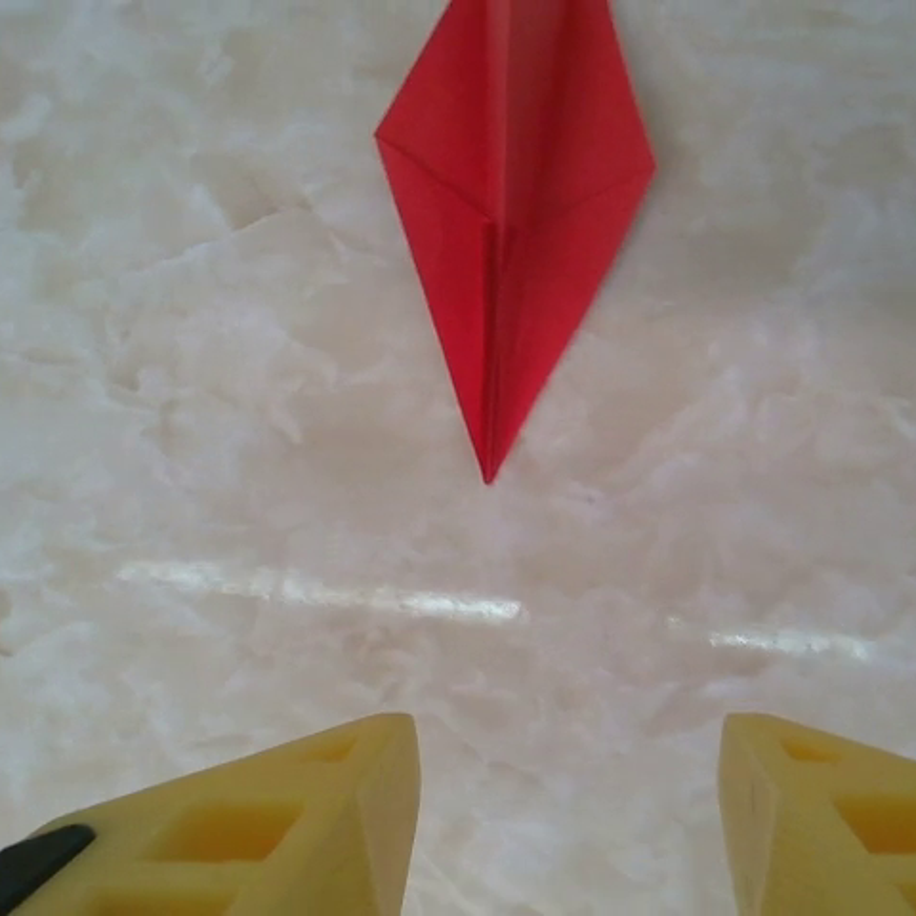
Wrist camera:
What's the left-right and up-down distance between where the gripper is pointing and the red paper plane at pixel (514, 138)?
19 millimeters left and 61 millimeters up, roughly.
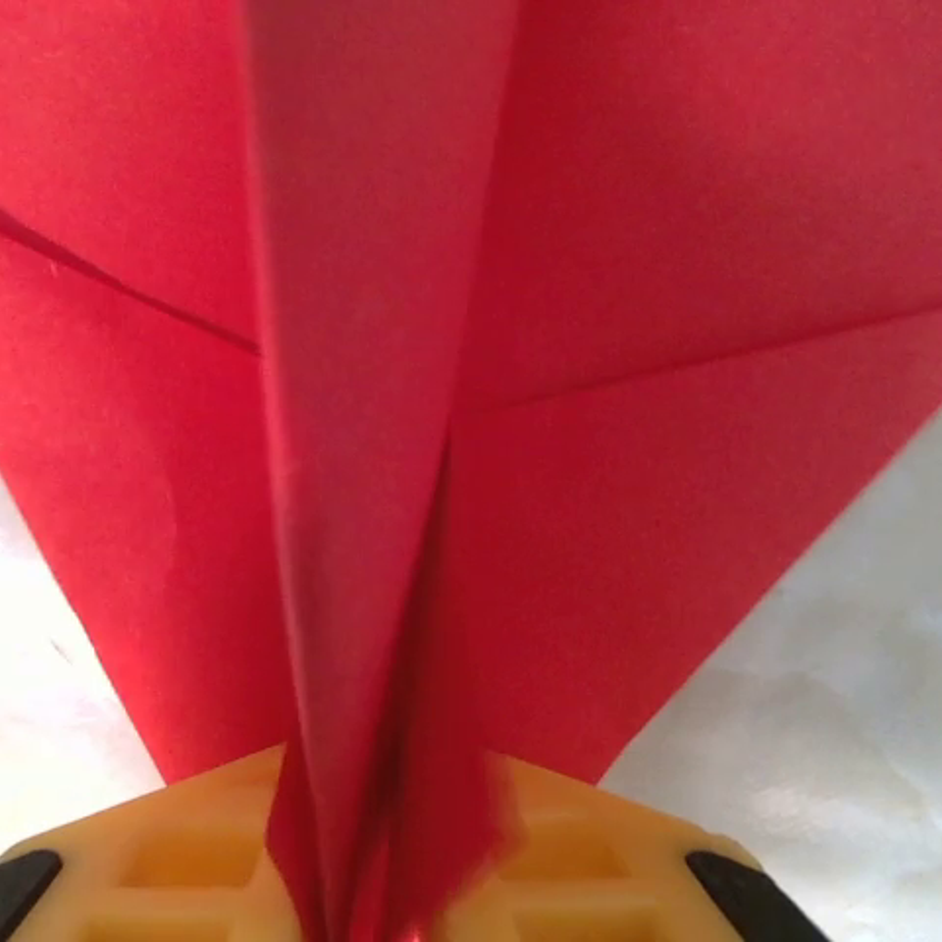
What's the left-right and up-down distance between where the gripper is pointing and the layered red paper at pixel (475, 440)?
13 millimeters right and 32 millimeters up, roughly.
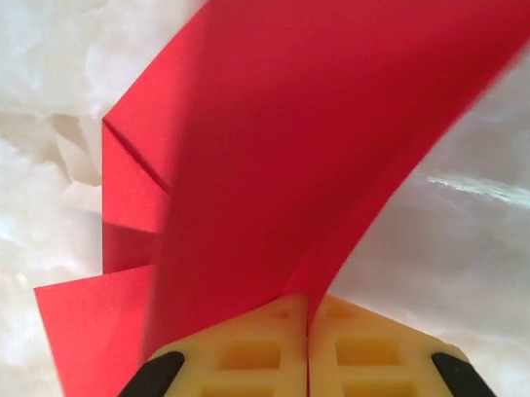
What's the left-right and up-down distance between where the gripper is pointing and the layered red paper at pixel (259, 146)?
14 millimeters left and 31 millimeters up, roughly.
